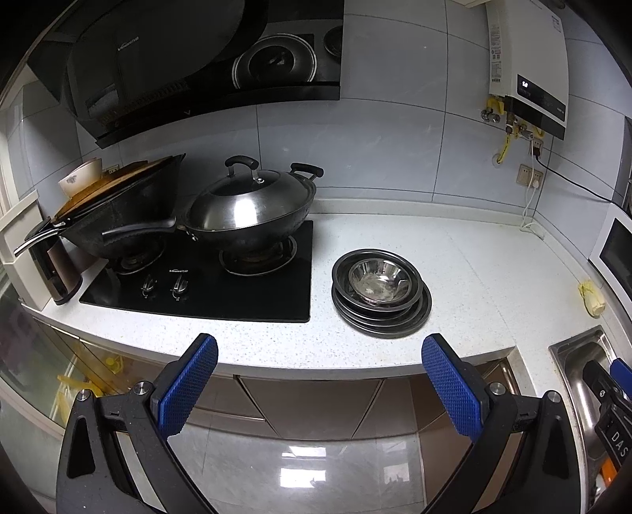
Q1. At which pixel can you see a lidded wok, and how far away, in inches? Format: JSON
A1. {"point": [249, 210], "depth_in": 17}

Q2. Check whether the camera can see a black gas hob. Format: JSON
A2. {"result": true}

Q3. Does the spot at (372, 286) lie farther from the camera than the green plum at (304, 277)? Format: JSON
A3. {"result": null}

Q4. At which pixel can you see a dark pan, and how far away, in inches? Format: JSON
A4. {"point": [126, 206], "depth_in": 16}

